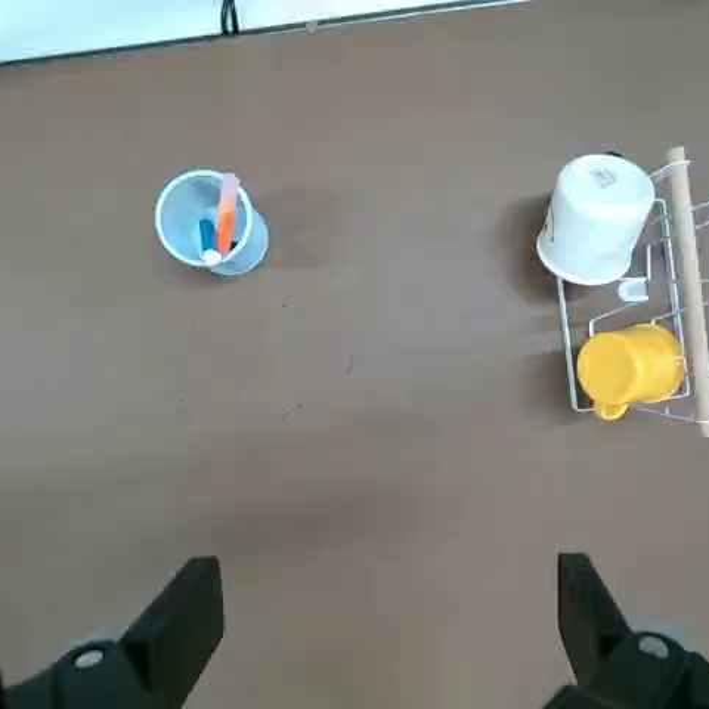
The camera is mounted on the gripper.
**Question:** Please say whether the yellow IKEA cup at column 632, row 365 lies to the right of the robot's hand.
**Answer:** yep

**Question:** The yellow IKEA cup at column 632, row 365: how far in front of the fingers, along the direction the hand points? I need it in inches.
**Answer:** 13.3

